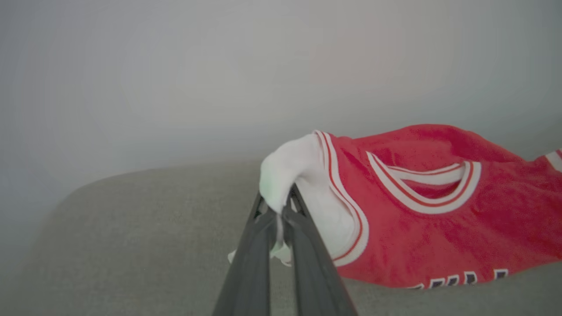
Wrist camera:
Q: Q: distance between the point at (385,78) and the garment at (438,219) (inches)?
A: 8.2in.
Q: What's the distance to the garment at (438,219) from the camera position (inches)?
A: 9.3in.
Q: I want to know how far the point at (246,94) is from the camera. Measure in inches.
A: 13.4in.
Q: The point at (430,303) nearer to the lens than the point at (481,96)?
A: Yep.
Q: Depth estimate for the point at (282,302), please. Measure in inches.
A: 8.0in.
